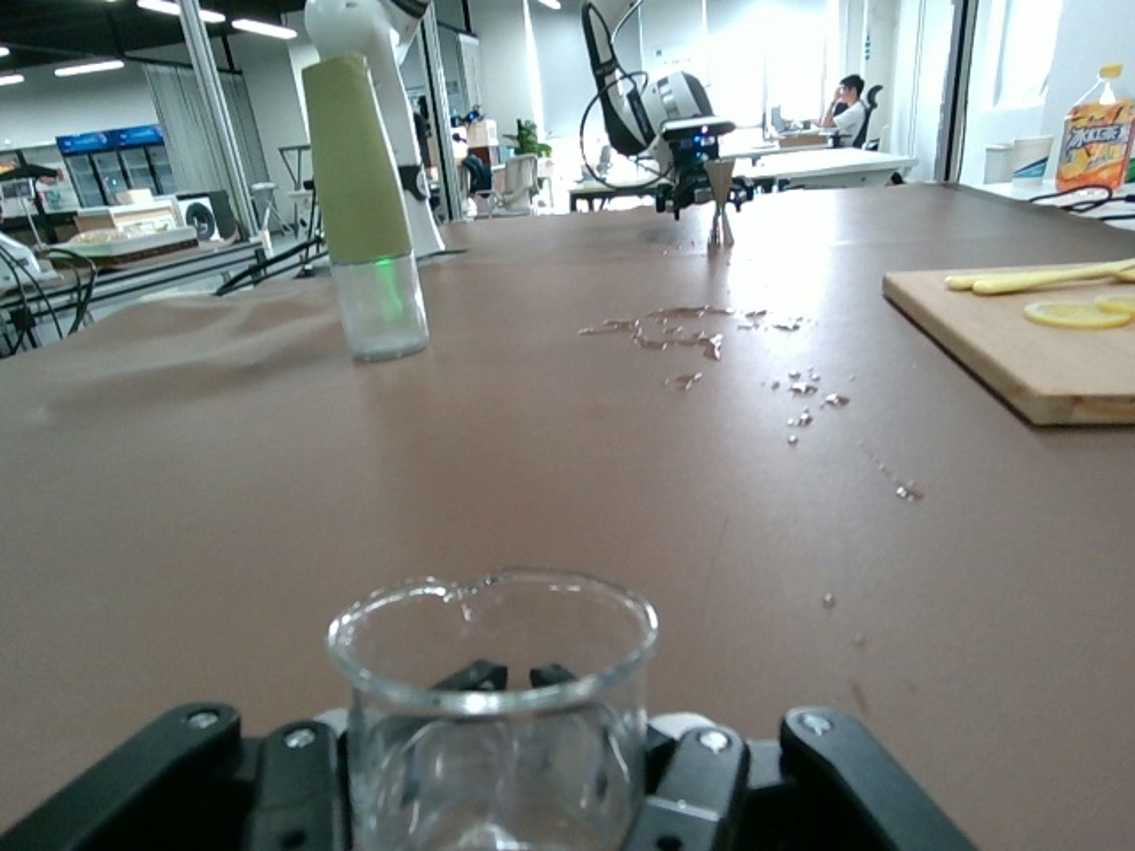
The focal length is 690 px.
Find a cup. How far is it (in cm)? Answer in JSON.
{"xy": [499, 718], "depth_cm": 10.6}
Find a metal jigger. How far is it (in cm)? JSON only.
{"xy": [719, 169], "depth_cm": 93.6}
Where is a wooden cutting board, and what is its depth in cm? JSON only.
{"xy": [1066, 376], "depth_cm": 35.8}
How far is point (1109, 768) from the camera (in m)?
0.168
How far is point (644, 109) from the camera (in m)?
1.135
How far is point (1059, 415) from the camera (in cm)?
34.0
